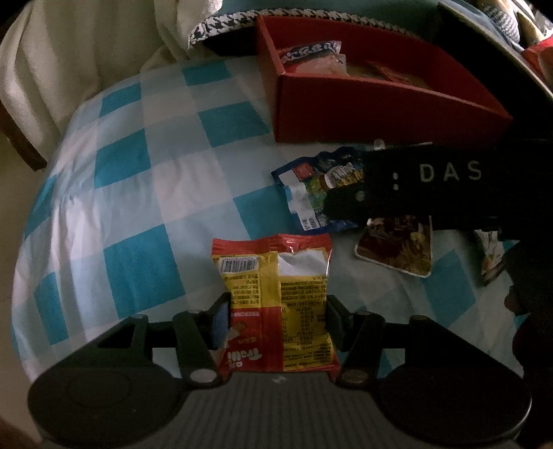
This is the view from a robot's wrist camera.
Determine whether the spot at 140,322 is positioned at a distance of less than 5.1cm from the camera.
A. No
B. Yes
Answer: A.
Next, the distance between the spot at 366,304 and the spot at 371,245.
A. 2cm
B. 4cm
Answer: B.
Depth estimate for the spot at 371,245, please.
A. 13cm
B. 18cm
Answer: B.
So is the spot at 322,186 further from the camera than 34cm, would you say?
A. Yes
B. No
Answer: B.
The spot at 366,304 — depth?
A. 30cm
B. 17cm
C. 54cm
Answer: B.
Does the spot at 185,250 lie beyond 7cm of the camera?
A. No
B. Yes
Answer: B.
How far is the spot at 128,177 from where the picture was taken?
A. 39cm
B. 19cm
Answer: B.
